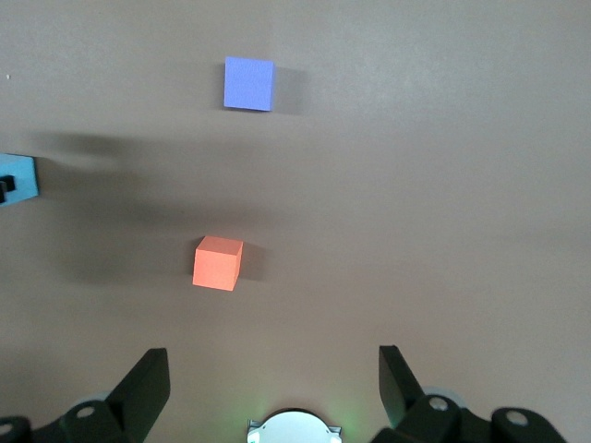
Using screen coordinates where y increases downward, is the dy needed to move a cursor from the orange block at column 218, row 254 to the blue block at column 249, row 77 positive or negative? negative
Suppose the photo is turned upside down. Does the blue block at column 249, row 77 end up nearer the bottom than the orange block at column 218, row 254? yes
